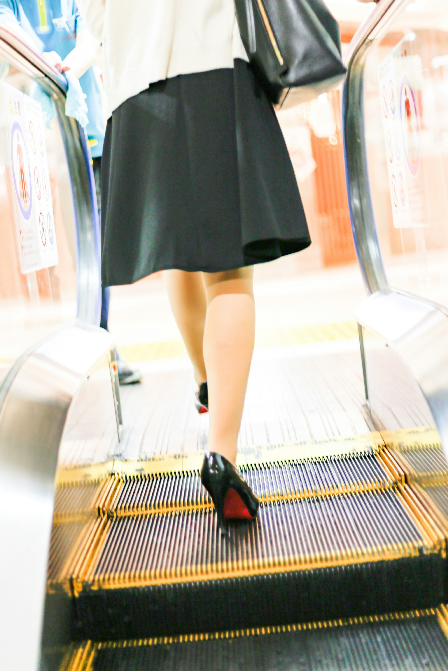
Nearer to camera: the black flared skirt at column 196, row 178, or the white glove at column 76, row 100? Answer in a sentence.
Weighing the black flared skirt at column 196, row 178 against the white glove at column 76, row 100 for camera distance, the nearer is the black flared skirt.
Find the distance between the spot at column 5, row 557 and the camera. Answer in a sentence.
In camera coordinates, the spot at column 5, row 557 has a depth of 1.70 meters.
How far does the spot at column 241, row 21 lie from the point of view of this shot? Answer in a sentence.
The spot at column 241, row 21 sits 2.10 meters from the camera.
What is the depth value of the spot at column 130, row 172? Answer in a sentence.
Judging by eye, the spot at column 130, row 172 is 2.27 meters from the camera.
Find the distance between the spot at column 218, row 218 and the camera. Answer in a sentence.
The spot at column 218, row 218 is at a depth of 2.16 meters.
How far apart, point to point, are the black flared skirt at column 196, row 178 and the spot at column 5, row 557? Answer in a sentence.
The distance separating the black flared skirt at column 196, row 178 and the spot at column 5, row 557 is roughly 0.99 meters.
